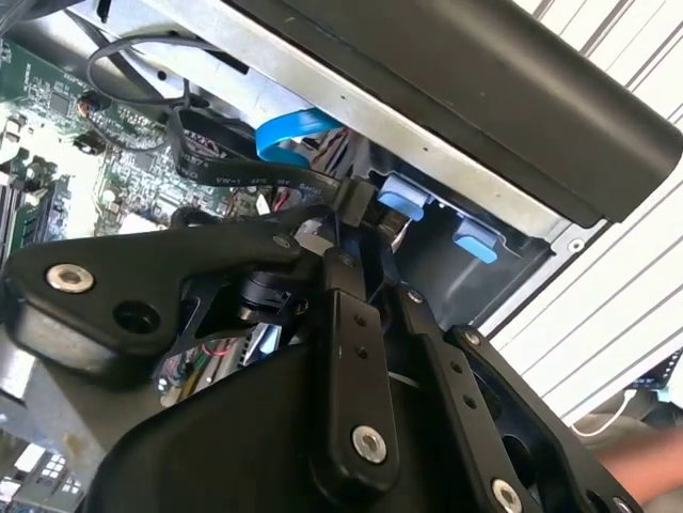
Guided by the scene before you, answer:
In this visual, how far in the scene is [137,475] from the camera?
0.176 feet

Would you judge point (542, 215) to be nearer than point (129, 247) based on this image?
No

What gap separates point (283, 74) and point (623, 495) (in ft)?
0.41

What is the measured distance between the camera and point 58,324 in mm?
62

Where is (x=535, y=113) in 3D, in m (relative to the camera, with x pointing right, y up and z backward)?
(0.055, 0.040, -0.118)

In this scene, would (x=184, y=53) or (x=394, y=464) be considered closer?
(x=394, y=464)

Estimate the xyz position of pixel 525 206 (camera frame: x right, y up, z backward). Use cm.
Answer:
(5.8, 1.5, -13.2)

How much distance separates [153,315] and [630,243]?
0.35 metres

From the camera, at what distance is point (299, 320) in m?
0.12

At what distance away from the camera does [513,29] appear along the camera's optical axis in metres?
0.11

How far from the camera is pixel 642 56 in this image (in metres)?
0.25

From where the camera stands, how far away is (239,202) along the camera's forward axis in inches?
11.88

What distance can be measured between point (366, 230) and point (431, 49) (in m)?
0.06

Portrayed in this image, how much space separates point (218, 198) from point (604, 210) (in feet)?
0.79

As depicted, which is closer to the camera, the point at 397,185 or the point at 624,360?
the point at 397,185

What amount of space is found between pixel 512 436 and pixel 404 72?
9.6 cm

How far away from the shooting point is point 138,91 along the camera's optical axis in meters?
0.27

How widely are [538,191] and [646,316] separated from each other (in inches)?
11.85

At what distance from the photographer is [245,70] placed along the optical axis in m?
0.18

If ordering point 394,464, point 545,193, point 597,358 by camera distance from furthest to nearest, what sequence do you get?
point 597,358, point 545,193, point 394,464

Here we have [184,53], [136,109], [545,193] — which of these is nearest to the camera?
[545,193]

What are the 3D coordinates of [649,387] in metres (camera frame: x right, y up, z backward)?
(0.394, -0.169, -0.532)

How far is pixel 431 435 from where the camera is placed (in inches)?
3.24
